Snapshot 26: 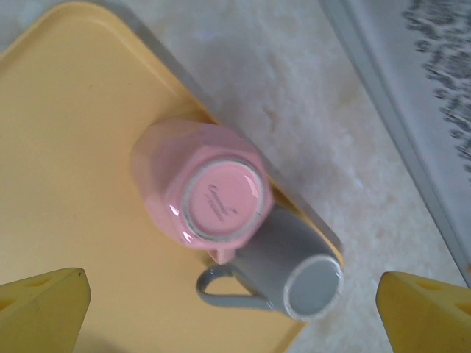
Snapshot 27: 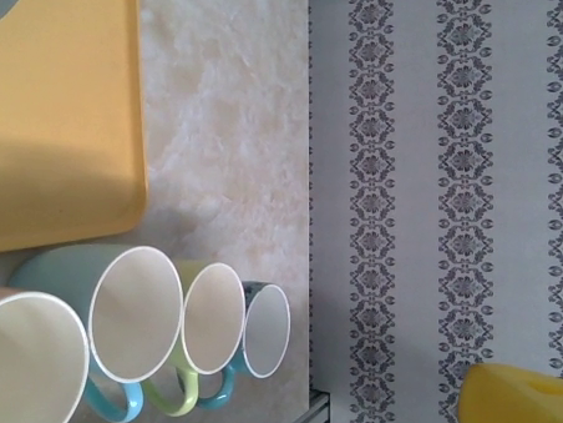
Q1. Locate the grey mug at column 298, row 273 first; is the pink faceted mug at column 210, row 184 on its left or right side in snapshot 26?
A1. left

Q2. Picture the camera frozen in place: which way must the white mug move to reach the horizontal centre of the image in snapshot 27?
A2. right

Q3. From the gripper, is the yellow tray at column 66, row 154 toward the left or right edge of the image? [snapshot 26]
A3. left

